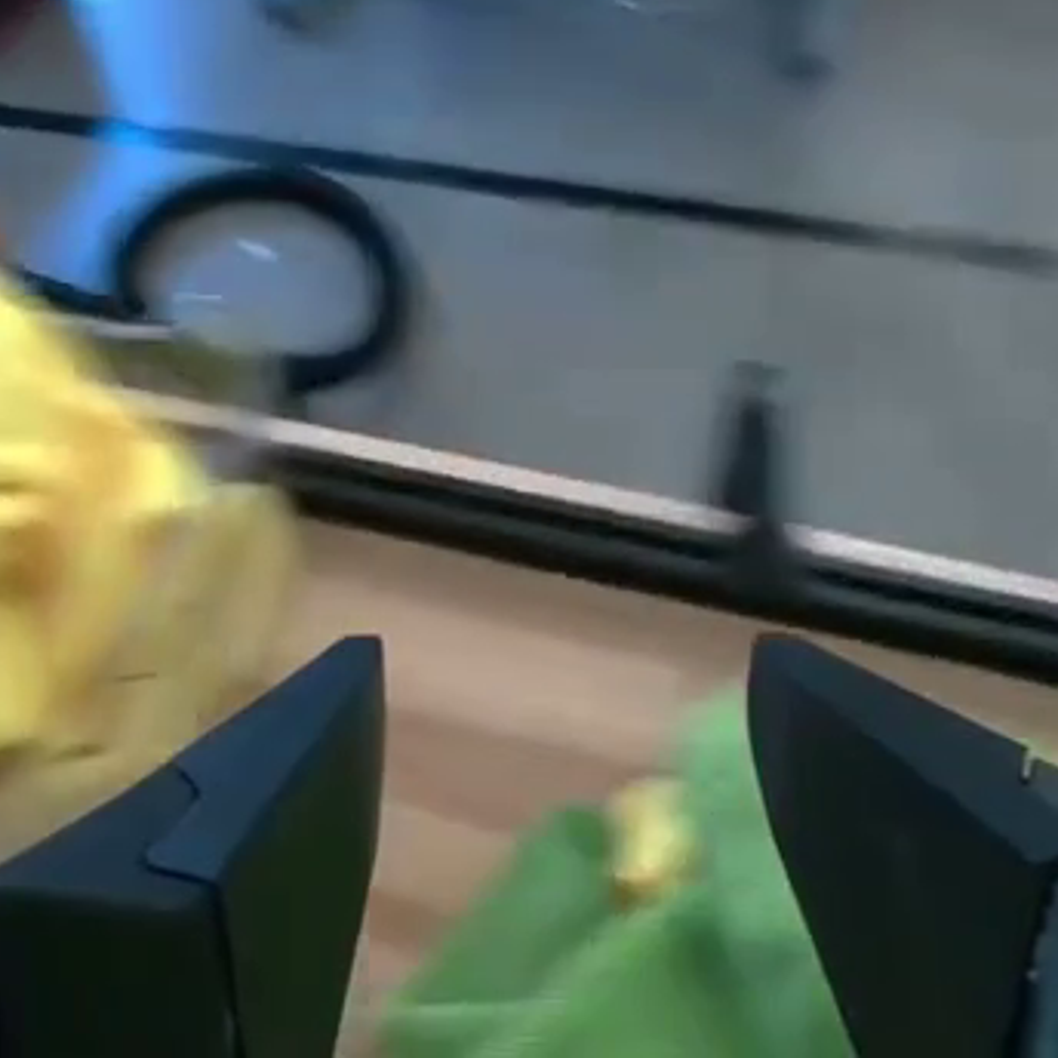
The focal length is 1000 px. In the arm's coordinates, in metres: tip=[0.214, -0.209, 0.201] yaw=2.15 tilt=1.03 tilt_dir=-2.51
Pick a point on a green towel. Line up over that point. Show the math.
Green towel: pixel (561, 979)
Where the gripper would land: (593, 995)
Offset right in the picture ≈ -0.008 m
Offset up in the picture ≈ 0.005 m
Picture right, in the arm's axes = (cos(yaw), sin(yaw)) = (cos(2.15), sin(2.15)) = (-0.547, 0.837)
Picture up, in the arm's axes = (-sin(yaw), cos(yaw)) = (-0.837, -0.547)
Move = offset right * picture right + offset up * picture up = -0.008 * (-0.547, 0.837) + 0.005 * (-0.837, -0.547) = (0.000, -0.009) m
Goal = tip + move = (0.214, -0.209) + (0.000, -0.009) = (0.214, -0.218) m
Distance to move = sqrt(0.000^2 + (-0.009)^2) = 0.009 m
Lined up to begin with (within 0.02 m)? 0.009 < 0.02, so yes
